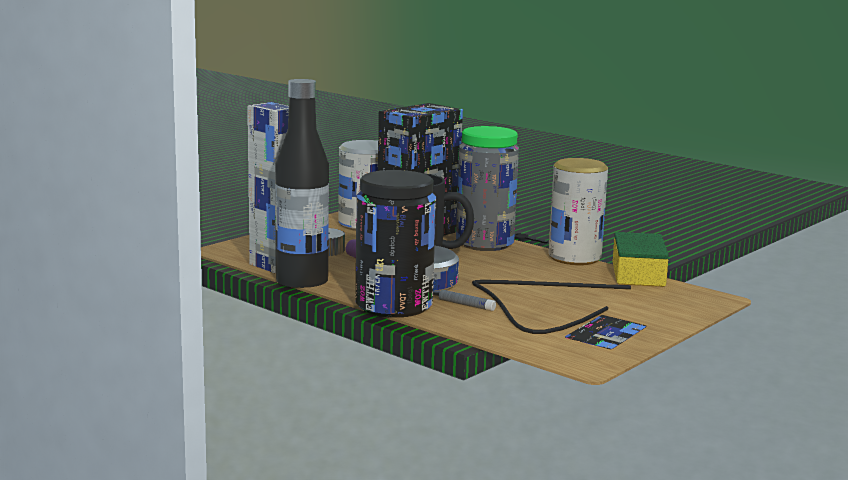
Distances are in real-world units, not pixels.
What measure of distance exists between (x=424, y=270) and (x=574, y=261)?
0.27 metres

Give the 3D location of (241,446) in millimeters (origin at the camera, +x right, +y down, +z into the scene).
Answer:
(-466, 527, 3056)

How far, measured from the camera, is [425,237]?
1.26 meters

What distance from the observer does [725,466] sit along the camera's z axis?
3.02 metres

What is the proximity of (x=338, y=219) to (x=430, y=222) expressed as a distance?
14.71 inches

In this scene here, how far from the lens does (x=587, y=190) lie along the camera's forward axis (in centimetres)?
144.1

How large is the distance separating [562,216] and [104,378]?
0.66m

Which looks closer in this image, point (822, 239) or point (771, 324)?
point (771, 324)

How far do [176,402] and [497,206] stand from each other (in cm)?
67.3

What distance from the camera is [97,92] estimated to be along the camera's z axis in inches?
35.30

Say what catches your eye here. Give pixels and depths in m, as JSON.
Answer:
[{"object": "jar", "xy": [488, 186], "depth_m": 1.489}, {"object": "can", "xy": [577, 211], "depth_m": 1.448}]

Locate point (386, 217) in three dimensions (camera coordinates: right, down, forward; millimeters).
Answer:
(-39, -23, 1239)

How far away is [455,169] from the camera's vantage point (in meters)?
1.57

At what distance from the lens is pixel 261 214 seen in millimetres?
1403

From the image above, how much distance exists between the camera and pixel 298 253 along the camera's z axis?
1.35m

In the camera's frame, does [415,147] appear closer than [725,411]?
Yes

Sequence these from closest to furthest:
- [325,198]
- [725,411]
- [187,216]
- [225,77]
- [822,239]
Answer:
[187,216] → [325,198] → [225,77] → [725,411] → [822,239]

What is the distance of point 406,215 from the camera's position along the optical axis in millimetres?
1239
